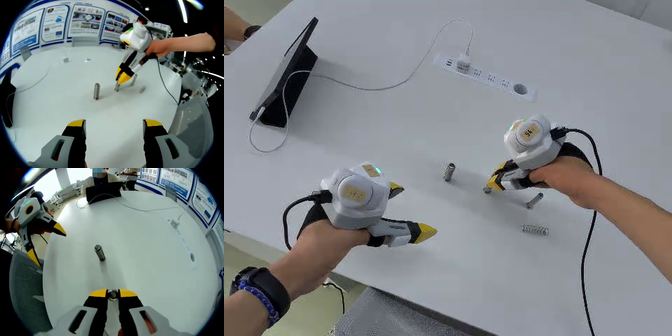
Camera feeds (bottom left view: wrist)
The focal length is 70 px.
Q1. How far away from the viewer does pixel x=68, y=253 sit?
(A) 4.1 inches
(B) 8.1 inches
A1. (B) 8.1 inches

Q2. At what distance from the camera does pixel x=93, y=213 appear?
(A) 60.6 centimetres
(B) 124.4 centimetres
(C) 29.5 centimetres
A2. (C) 29.5 centimetres

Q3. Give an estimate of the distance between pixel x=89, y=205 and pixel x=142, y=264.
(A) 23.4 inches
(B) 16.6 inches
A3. (B) 16.6 inches

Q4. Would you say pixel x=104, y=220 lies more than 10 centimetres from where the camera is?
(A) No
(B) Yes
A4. (B) Yes

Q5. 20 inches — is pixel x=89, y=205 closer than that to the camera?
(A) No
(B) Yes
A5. (B) Yes

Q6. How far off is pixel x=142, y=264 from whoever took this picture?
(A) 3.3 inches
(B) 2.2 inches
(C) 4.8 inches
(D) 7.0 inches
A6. (D) 7.0 inches

